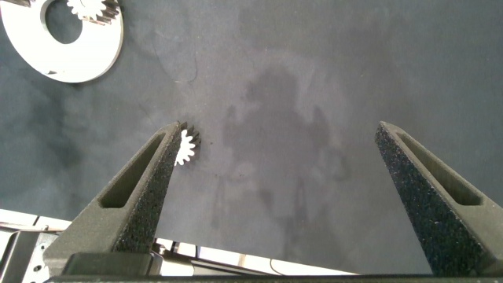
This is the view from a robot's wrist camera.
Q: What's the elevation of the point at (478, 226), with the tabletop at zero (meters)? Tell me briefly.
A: Its height is 0.254 meters.
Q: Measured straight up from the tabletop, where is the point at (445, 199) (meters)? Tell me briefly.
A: It's 0.244 meters up.
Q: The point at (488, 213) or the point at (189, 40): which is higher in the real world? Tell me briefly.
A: The point at (488, 213) is higher.
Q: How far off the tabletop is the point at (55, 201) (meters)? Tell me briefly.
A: It's 0.000 meters up.
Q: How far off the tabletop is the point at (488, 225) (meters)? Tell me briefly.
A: It's 0.253 meters up.
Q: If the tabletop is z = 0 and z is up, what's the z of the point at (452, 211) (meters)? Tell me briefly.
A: It's 0.248 meters up.
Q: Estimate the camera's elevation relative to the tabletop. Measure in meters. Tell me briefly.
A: It's 0.318 meters up.
